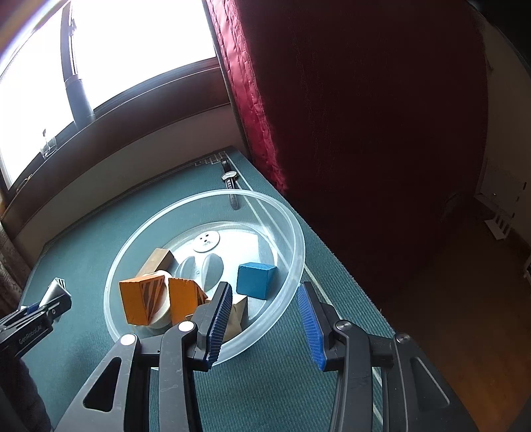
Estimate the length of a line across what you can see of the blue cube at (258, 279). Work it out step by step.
Physical size ≈ 3.3 cm
Edge pixels: (237, 275), (272, 283)
Size in pixels = √((272 − 237)² + (283 − 275)²) = 36 px
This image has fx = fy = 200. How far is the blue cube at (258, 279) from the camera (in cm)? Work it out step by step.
Depth = focal length × physical size / size in pixels = 200 × 3.3 / 36 = 18.3 cm
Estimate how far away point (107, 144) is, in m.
0.380
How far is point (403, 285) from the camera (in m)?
0.725
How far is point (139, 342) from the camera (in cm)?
6.6
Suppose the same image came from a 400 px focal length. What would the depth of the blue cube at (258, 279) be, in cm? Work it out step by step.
Depth = focal length × physical size / size in pixels = 400 × 3.3 / 36 = 36.7 cm
